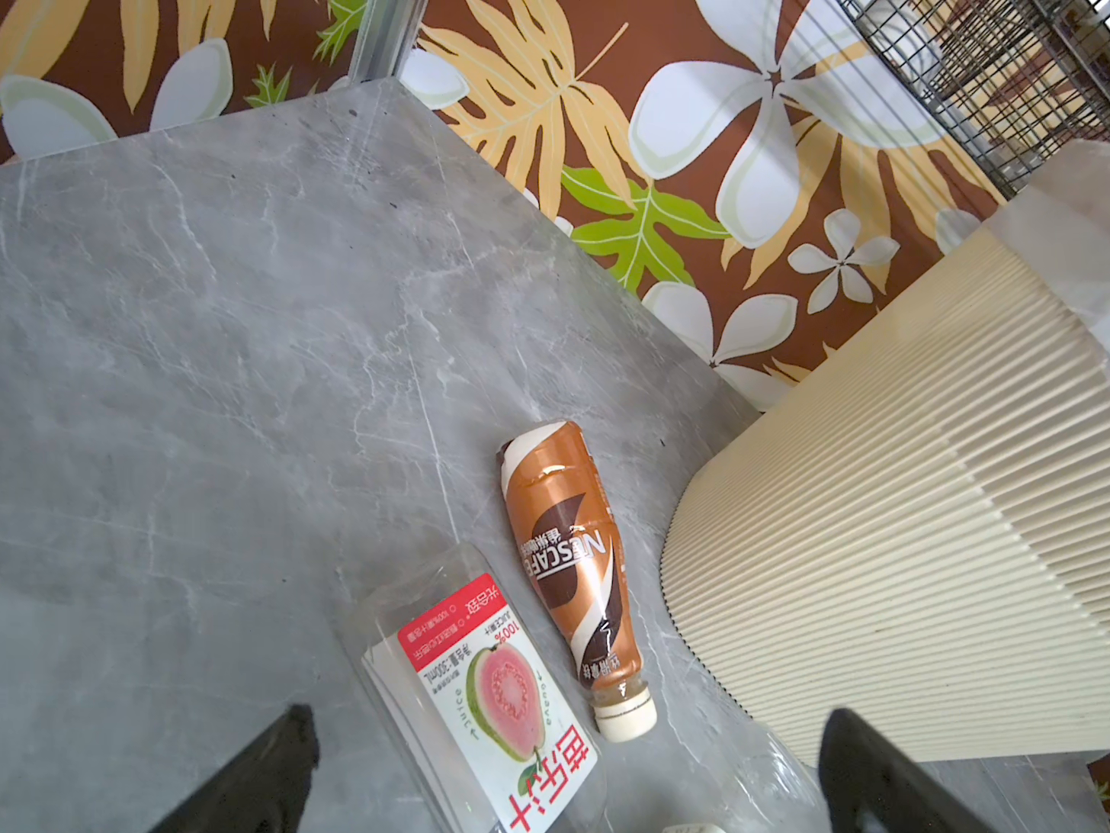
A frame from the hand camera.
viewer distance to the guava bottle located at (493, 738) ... 203 mm
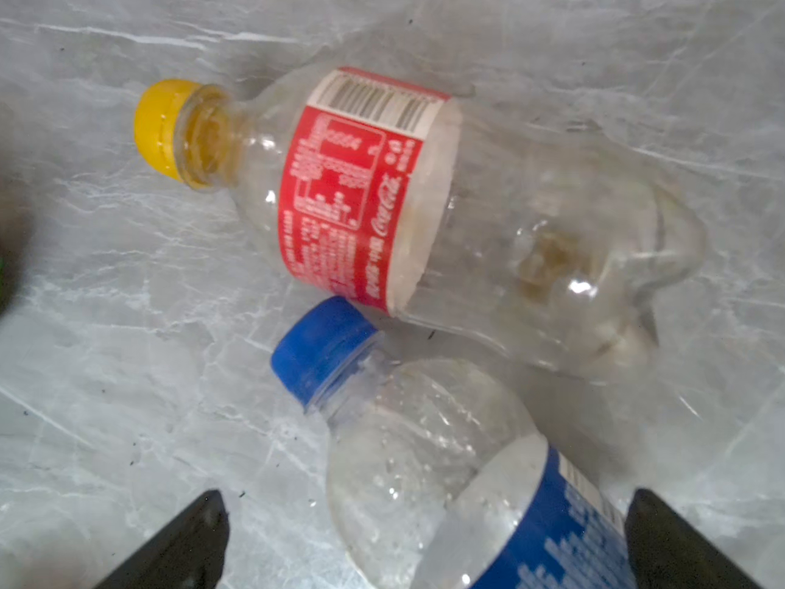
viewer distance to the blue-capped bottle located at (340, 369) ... 114 mm
